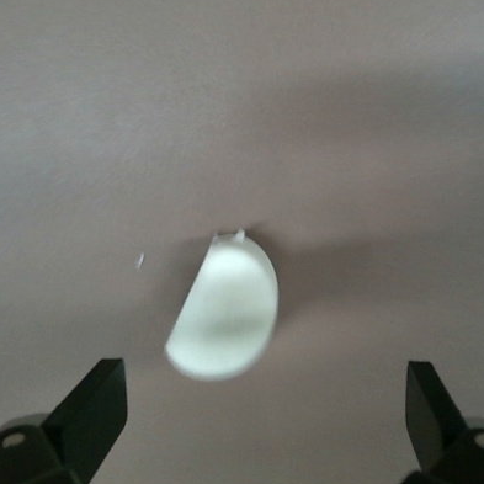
Moving straight along its axis, the tool tip reaches the level of the bun at (224,314) after 2.0 inches.
Aiming the tool tip at the bun at (224,314) without moving forward requires 0.9 inches to the left and 0.4 inches up.
